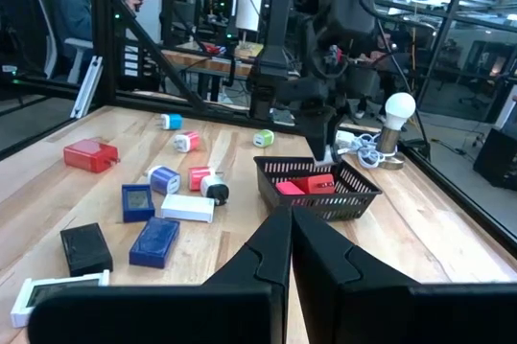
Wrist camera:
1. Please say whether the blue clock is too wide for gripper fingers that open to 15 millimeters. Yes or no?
yes
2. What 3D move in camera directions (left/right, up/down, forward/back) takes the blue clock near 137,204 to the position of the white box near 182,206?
right by 52 millimeters, down by 3 millimeters, forward by 10 millimeters
